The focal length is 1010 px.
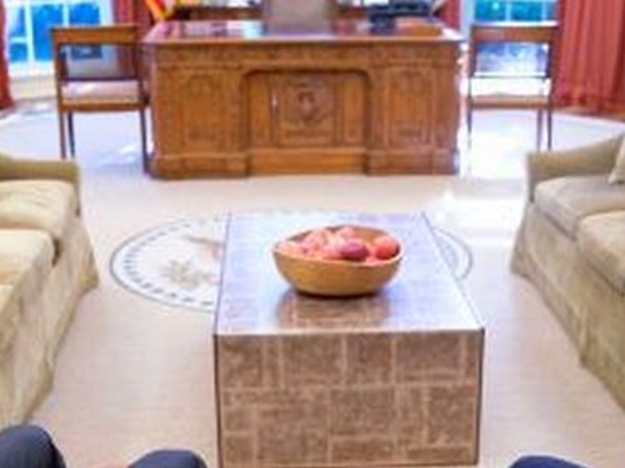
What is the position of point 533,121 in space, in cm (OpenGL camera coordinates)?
(159, 80, -717)

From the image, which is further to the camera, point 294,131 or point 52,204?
point 294,131

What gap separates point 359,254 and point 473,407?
54 centimetres

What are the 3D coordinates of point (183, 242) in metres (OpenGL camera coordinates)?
(-0.60, -0.04, -4.74)

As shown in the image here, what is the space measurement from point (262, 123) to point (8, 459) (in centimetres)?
408

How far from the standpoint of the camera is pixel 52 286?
354 centimetres

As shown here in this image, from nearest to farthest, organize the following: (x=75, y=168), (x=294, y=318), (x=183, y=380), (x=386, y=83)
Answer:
(x=294, y=318) < (x=183, y=380) < (x=75, y=168) < (x=386, y=83)

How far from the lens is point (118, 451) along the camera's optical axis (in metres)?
2.94

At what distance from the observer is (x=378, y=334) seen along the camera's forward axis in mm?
2703

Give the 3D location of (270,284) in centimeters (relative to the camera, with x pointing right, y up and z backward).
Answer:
(-12, -15, -303)

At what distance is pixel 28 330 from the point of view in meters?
3.13

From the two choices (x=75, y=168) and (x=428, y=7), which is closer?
(x=75, y=168)

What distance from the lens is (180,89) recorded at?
5586mm

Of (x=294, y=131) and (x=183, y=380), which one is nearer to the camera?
(x=183, y=380)

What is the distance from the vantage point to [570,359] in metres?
3.49

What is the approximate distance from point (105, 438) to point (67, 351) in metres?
0.68

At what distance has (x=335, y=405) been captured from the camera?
110 inches

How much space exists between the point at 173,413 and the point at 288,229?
77 cm

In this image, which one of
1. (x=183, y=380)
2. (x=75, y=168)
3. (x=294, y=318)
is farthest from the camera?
(x=75, y=168)

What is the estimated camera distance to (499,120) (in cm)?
727

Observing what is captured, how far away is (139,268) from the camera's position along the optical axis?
4.43m

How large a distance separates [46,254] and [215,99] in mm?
2341

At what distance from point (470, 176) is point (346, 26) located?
1.17 metres
